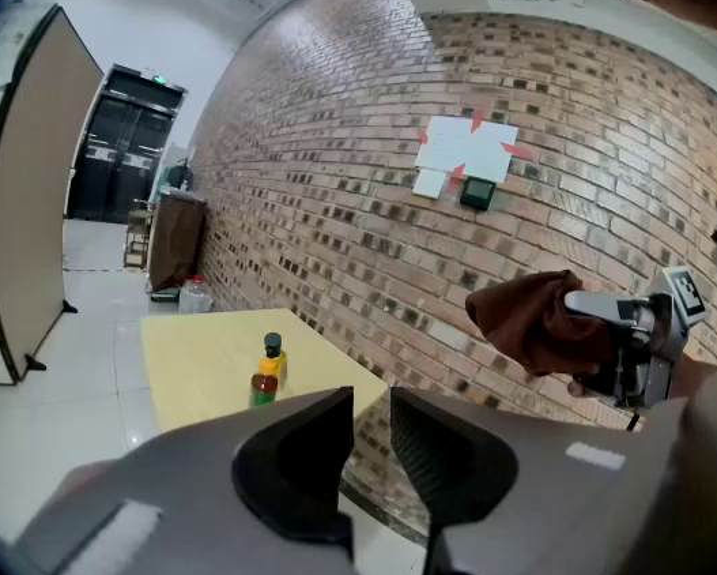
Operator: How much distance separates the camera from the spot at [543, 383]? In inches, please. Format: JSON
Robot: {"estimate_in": 16.3}
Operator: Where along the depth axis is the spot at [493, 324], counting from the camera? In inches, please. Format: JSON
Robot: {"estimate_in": 8.3}
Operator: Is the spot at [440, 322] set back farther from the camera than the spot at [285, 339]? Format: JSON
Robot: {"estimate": false}
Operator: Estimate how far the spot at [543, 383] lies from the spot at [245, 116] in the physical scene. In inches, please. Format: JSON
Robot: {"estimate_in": 106.7}
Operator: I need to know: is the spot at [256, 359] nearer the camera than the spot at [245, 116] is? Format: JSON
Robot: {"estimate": true}
